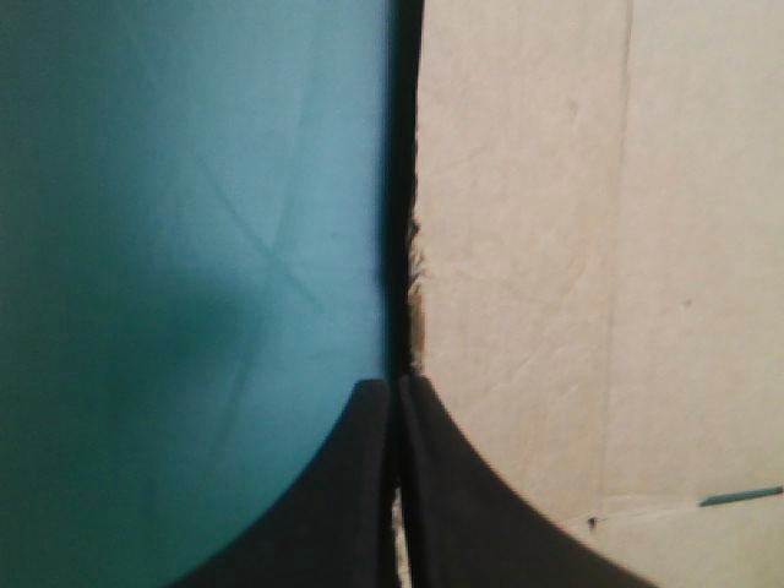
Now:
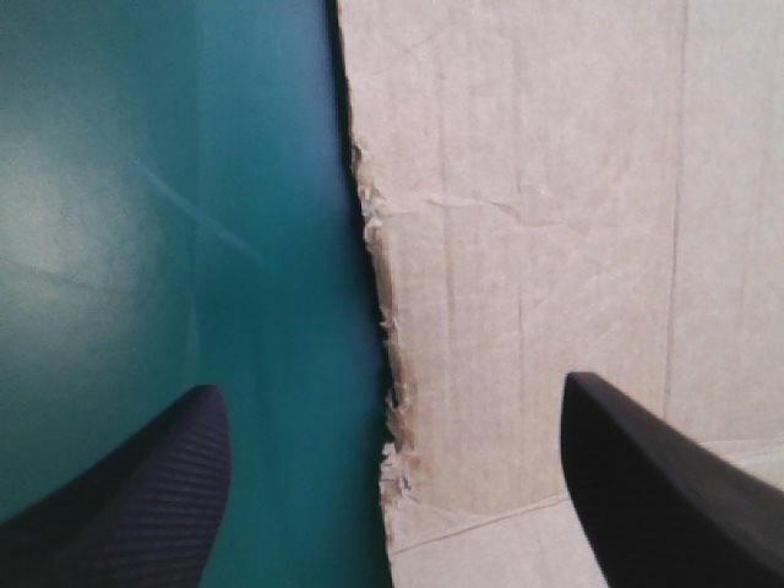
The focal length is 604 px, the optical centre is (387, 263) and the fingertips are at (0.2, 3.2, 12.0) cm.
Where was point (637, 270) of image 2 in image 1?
[587, 347]
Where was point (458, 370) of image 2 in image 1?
[464, 410]
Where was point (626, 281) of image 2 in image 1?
[580, 355]
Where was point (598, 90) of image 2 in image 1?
[569, 214]
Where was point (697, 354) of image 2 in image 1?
[624, 420]
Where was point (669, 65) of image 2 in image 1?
[611, 206]
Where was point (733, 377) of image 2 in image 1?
[647, 442]
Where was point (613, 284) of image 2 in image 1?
[572, 356]
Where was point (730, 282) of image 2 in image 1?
[644, 366]
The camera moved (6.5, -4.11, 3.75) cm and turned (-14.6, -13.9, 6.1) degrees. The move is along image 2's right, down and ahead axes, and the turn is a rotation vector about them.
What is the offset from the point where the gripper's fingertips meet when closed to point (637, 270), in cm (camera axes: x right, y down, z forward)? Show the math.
In image 1: (587, 347)
Lens distortion: small
Corrected for the turn = (587, 347) rotated by (14.6, 13.9, -6.1) degrees = (769, 159)
Shift in x = 769 - 637 = 132 px
Pixels from centre = 769 - 387 = 382 px
Depth = (focal length · move right - pixels from centre · move ahead) / shift = (604 · 6.5 - 382 · 3.75) / 132 = (3926 - 1432.5) / 132 = 2493.5 / 132 = 18.9 cm
Right of the camera = (x - centre x) · depth / focal length = (637 - 387) · 18.9 / 604 = 7.8 cm
Down from the camera = (y - centre y) · depth / focal length = (270 - 263) · 18.9 / 604 = 0.2 cm
From the fingertips = (right, down, depth) - fingertips = (7.8, 0.2, 18.9) - (0.2, 3.2, 12.0) = (7.6, -3.0, 6.9) cm
Between the fingers? no
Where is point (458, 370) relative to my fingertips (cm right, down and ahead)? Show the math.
In image 1: (464, 410)
Lens distortion: small
Corrected for the turn = (464, 410) rotated by (14.6, 13.9, -6.1) degrees = (625, 240)
Shift in x = 625 - 458 = 167 px
Pixels from centre = 625 - 387 = 238 px
Depth = (focal length · move right - pixels from centre · move ahead) / shift = (604 · 6.5 - 238 · 3.75) / 167 = (3926 - 892.5) / 167 = 3033.5 / 167 = 18.2 cm
Right of the camera = (x - centre x) · depth / focal length = (458 - 387) · 18.2 / 604 = 2.1 cm
Down from the camera = (y - centre y) · depth / focal length = (370 - 263) · 18.2 / 604 = 3.2 cm
From the fingertips = (right, down, depth) - fingertips = (2.1, 3.2, 18.2) - (0.2, 3.2, 12.0) = (1.9, 0.0, 6.2) cm
Between the fingers? no
